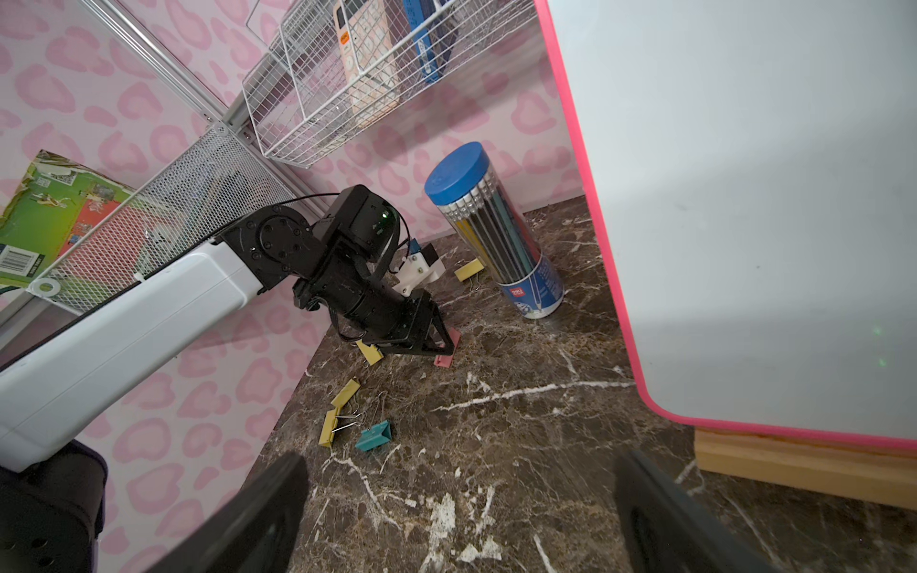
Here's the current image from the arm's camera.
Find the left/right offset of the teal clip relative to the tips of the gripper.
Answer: 4.5 in to the left or so.
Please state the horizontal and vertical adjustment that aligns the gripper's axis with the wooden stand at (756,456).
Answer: The gripper should go 6.8 in to the right and 3.0 in down.
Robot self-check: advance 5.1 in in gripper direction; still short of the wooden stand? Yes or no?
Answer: No
